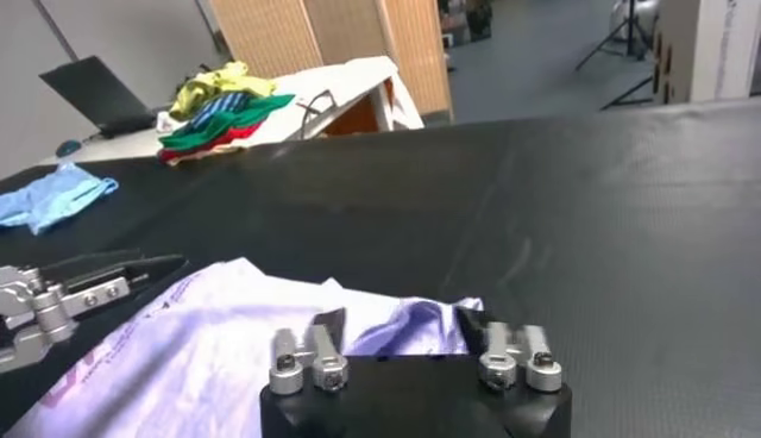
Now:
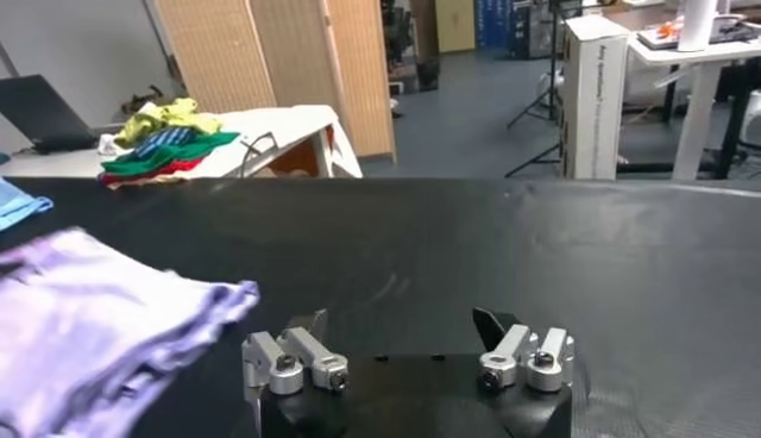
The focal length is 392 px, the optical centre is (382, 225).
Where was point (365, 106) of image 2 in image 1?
[417, 61]
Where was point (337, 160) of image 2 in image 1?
[398, 117]
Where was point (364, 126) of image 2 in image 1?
[417, 83]
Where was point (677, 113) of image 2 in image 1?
out of view
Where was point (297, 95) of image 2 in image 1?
[345, 55]
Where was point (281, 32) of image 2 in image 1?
out of view
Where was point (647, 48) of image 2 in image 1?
out of view
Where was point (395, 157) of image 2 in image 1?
[452, 114]
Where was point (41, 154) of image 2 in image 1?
[106, 138]
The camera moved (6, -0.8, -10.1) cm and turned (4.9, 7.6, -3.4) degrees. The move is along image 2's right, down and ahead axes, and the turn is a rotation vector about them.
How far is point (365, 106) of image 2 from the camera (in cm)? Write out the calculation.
Match in image 1: (417, 61)
Lens distortion: small
With the camera's turn undone = (417, 61) rotated by (-4.9, -7.6, 3.4) degrees = (373, 101)
Shift in x = 373 - 365 = 8 px, too small to triangulate
Estimated depth ≈ 267.4 cm
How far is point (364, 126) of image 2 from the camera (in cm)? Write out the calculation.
Match in image 1: (417, 83)
Lens distortion: small
With the camera's turn undone = (417, 83) rotated by (-4.9, -7.6, 3.4) degrees = (372, 121)
Shift in x = 372 - 364 = 8 px, too small to triangulate
Estimated depth ≈ 276.6 cm
